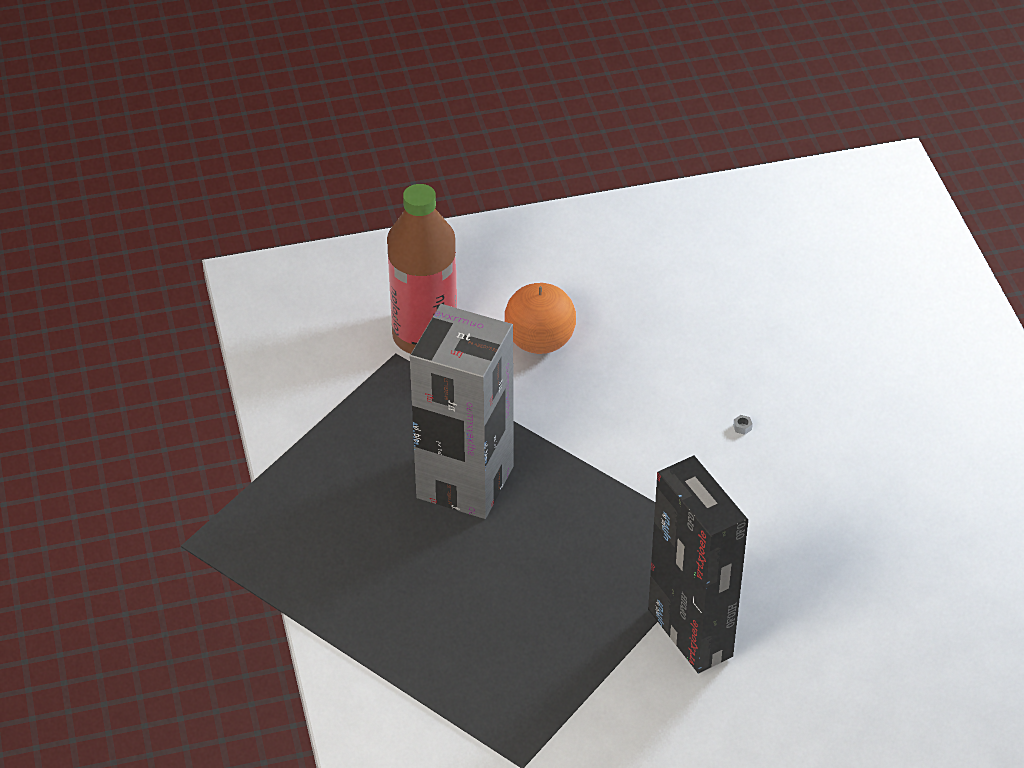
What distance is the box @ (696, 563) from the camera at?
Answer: About 1.96 m
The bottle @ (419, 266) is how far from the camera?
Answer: About 2.22 m
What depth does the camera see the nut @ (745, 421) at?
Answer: About 2.25 m
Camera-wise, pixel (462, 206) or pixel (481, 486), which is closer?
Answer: Pixel (481, 486)
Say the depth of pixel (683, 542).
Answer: About 1.97 m
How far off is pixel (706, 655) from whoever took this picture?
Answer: About 2.03 m
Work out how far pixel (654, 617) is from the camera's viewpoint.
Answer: About 2.09 m
